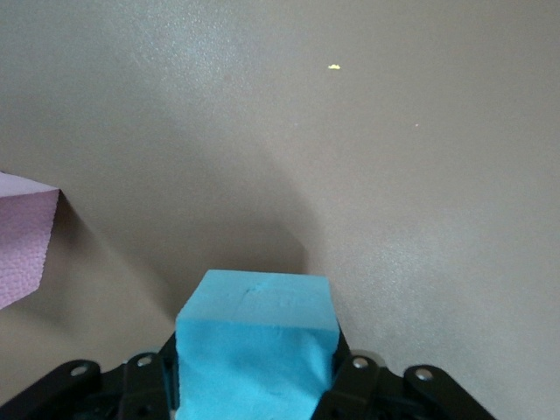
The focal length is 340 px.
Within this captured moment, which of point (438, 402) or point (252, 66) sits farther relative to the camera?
point (252, 66)

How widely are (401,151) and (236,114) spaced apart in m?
0.092

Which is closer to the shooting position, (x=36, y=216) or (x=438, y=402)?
(x=438, y=402)

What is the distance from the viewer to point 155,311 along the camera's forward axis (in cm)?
19.6

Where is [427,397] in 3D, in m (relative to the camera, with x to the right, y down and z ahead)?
(0.041, 0.052, 0.096)

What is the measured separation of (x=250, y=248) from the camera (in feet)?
0.629

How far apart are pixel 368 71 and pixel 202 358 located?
159 mm

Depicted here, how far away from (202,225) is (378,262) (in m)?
0.102

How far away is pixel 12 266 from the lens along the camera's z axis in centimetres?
16.4

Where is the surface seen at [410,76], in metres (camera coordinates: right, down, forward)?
(0.068, -0.073, 0.180)

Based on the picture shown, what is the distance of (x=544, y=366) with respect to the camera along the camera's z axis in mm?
206

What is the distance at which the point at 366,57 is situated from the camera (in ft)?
0.584

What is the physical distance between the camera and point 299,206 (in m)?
0.189

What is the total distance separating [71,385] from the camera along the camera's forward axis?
0.099 metres

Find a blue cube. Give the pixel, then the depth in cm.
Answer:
(256, 346), 12.0 cm

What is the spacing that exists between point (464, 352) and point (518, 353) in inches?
1.32

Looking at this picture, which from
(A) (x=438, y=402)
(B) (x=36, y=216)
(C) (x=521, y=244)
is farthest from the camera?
(C) (x=521, y=244)

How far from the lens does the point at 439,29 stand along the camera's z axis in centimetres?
17.7
